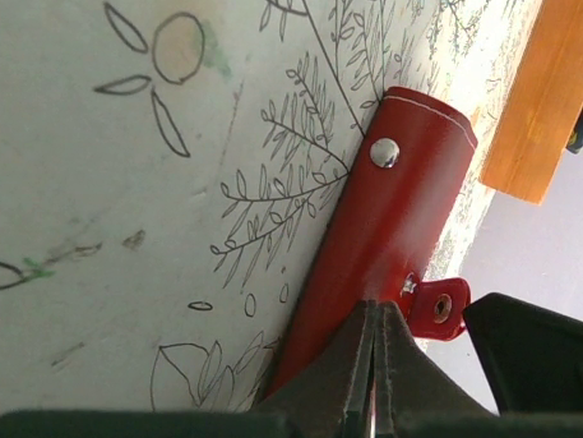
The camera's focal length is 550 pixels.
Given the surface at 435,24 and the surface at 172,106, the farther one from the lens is the surface at 435,24.
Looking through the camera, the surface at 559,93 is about 343 mm away.
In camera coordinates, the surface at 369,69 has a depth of 115 mm.
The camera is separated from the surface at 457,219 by 362 mm.
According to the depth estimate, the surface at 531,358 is 135 mm from the camera.
